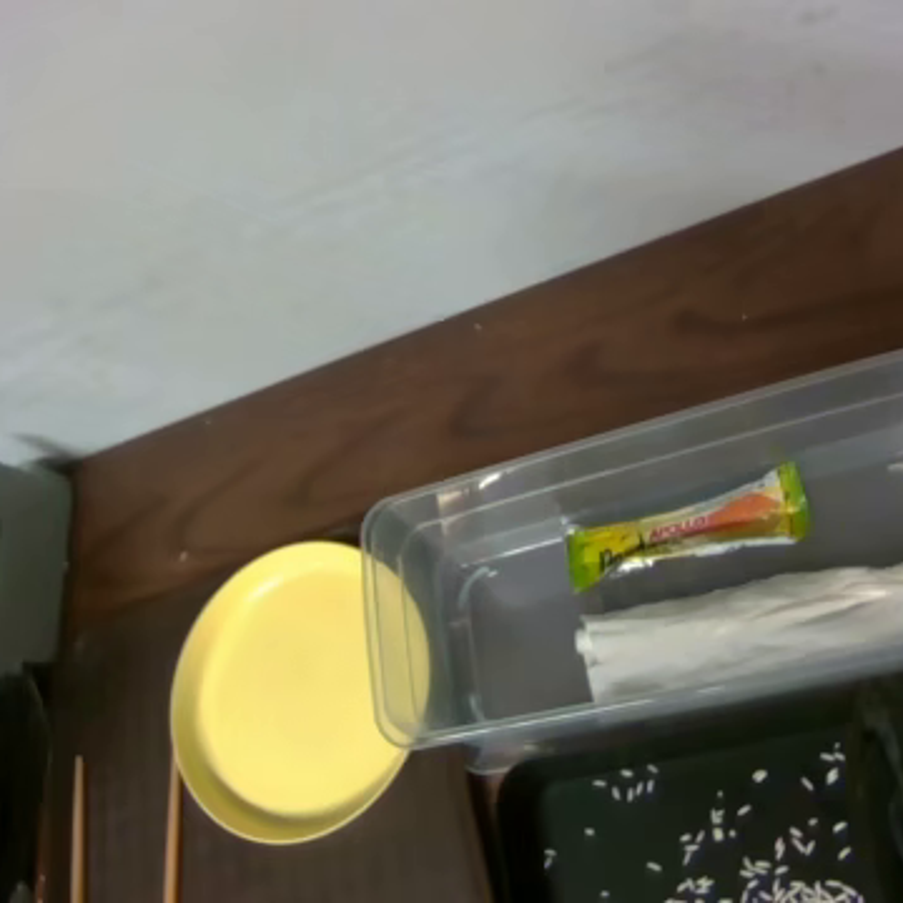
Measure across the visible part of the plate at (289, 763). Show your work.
True size ≈ 18.3 cm
Opposite edges: (247, 565), (310, 839)
Size in pixels = √((310 − 247)² + (839 − 565)²) = 281 px
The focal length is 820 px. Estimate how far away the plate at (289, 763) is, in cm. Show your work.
Depth = focal length × true size / size in pixels = 820 × 18.3 / 281 = 53.4 cm
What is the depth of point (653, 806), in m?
0.423
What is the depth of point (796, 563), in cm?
44.0
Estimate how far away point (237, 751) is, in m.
0.531
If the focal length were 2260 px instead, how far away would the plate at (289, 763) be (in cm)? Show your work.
Depth = focal length × true size / size in pixels = 2260 × 18.3 / 281 = 147.2 cm
